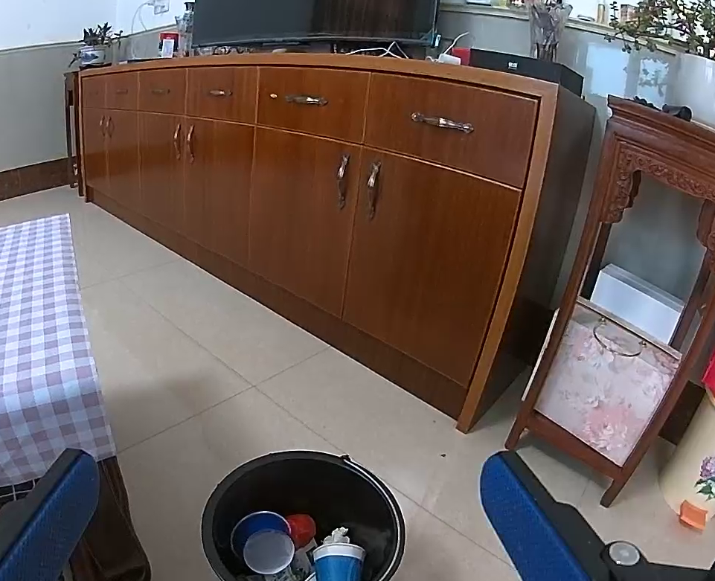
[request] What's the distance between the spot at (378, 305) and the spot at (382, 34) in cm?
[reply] 76.0 centimeters.
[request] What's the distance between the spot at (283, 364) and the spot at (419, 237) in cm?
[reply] 47.7 centimeters.
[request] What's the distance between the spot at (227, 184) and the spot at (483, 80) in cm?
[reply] 85.4 centimeters.
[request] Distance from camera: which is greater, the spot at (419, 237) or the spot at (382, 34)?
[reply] The spot at (382, 34).
